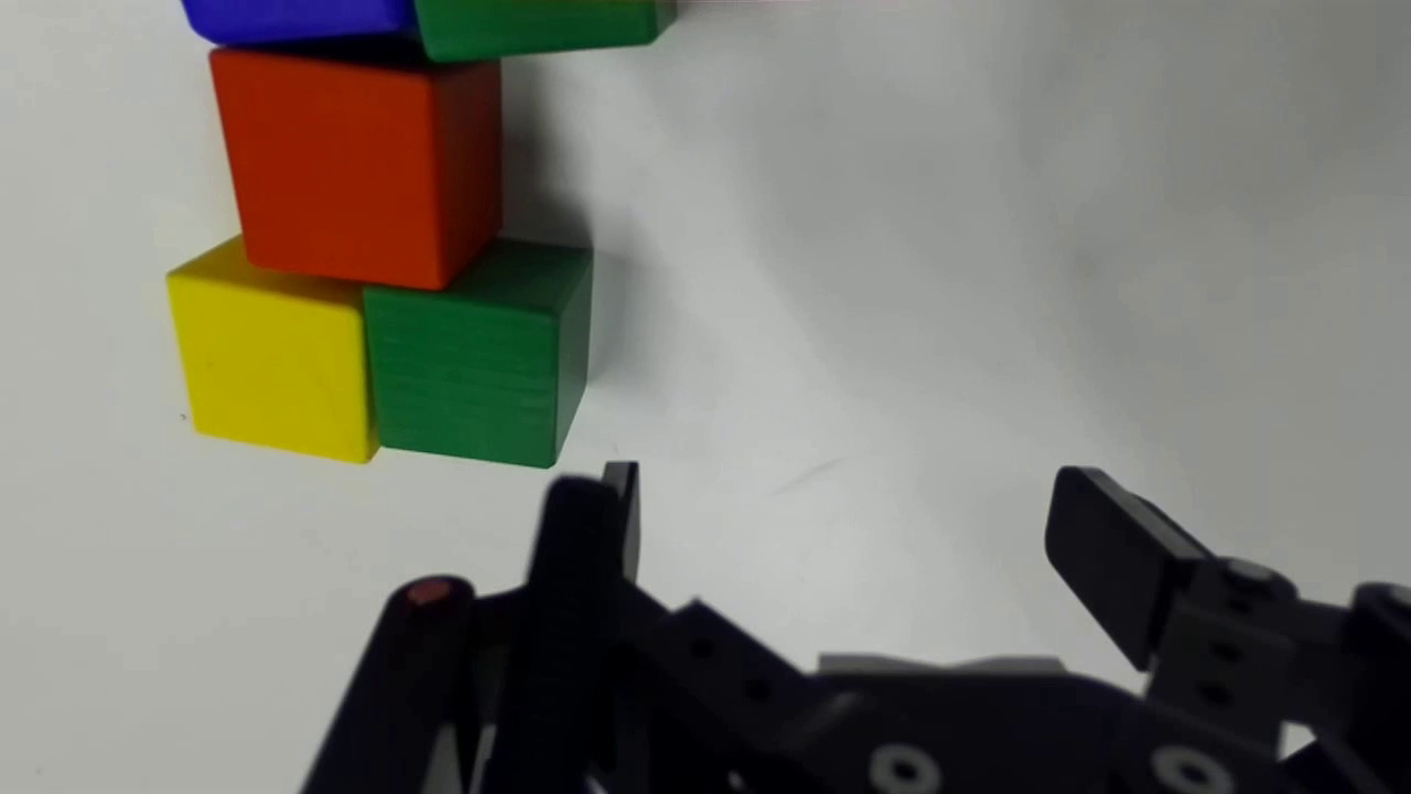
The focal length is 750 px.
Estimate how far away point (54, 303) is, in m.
0.256
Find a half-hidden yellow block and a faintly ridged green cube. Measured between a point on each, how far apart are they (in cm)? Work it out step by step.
Half-hidden yellow block: at (271, 343), depth: about 19.9 cm
Faintly ridged green cube: at (477, 345), depth: about 19.5 cm
Difference across the image: about 5.5 cm
Depth difference = 19.9 - 19.5 = 0.4 cm
Total distance = sqrt(difference across the image^2 + depth difference^2) = sqrt(5.5^2 + 0.4^2) = 5.5 cm
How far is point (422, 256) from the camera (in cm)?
18.4
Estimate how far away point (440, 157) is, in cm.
17.4
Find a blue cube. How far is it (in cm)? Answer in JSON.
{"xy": [237, 31], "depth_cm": 16.2}
